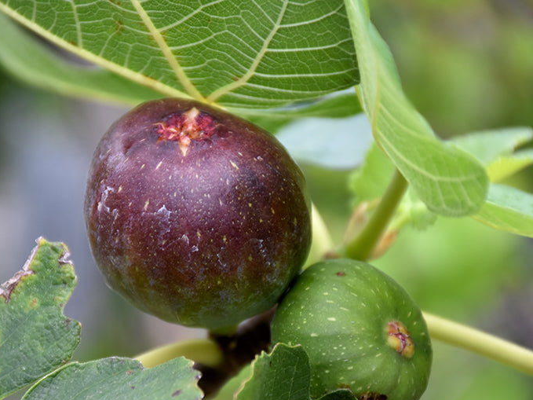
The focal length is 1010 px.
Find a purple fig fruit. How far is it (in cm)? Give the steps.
Location: (196, 214)
Edges: (110, 127), (278, 299)
Size in the image = √((278 - 110)² + (299 - 127)²) = 240 px
Real size ≈ 4.9 cm
Distance from the camera = focal length · real size / size in the image = 1010 · 4.9 / 240 = 20.6 cm
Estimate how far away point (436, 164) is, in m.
0.19
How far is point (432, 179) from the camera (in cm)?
19.3
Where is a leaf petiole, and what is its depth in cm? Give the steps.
Location: (377, 221)
Edges: (353, 258), (403, 177)
Size in the image = √((403 - 353)² + (258 - 177)²) = 95 px
Real size ≈ 2.3 cm
Distance from the camera = focal length · real size / size in the image = 1010 · 2.3 / 95 = 24.5 cm
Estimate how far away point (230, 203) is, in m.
0.20
